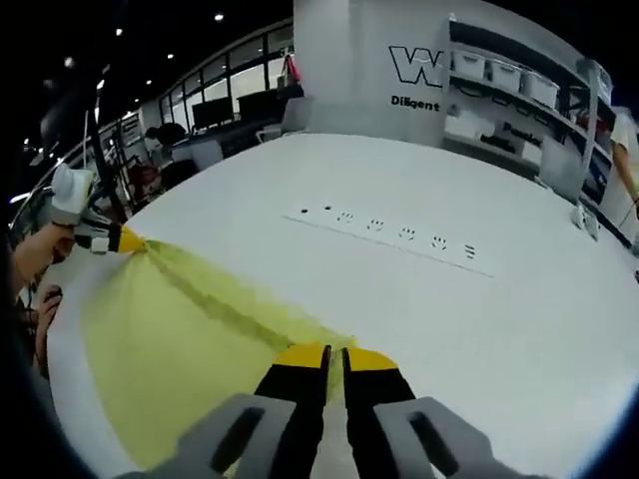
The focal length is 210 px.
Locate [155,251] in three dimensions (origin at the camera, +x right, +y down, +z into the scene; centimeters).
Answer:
(-26.4, 0.3, 23.2)

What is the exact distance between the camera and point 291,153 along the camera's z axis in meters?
0.57

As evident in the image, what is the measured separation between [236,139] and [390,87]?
5.634 ft

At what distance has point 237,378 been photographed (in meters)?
0.12

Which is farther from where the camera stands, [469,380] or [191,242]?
[191,242]

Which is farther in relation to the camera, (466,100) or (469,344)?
(466,100)

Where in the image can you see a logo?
(419, 70)

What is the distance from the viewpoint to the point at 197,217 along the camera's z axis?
0.31m

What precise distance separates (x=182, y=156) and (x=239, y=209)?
2430 millimetres

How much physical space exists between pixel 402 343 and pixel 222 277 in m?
0.19

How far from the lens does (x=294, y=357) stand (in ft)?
0.30

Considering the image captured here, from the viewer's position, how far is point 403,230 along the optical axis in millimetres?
255

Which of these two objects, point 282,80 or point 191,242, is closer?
point 191,242

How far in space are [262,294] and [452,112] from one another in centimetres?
205.9

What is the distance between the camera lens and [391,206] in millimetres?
301

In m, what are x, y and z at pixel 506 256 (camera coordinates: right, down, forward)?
(0.230, 0.010, 0.208)

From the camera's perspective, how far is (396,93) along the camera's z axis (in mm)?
1741

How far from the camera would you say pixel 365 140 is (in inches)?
26.82
